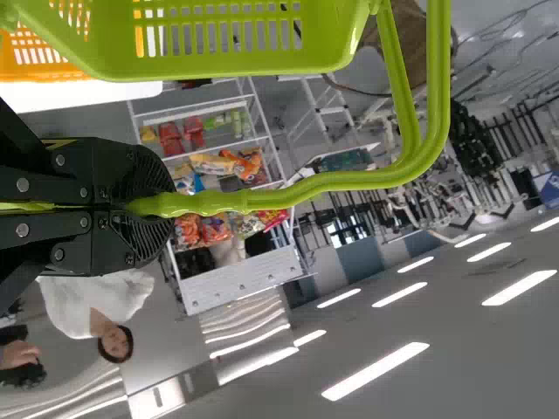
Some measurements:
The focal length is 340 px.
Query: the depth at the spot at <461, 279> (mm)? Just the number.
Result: 5879
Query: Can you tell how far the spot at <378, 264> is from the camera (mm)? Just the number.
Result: 10525
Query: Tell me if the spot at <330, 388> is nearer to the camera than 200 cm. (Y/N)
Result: N.
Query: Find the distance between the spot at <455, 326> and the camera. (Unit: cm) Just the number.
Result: 395.6
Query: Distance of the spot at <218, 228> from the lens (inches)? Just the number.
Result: 77.1
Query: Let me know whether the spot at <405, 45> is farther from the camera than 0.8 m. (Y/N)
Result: Y.
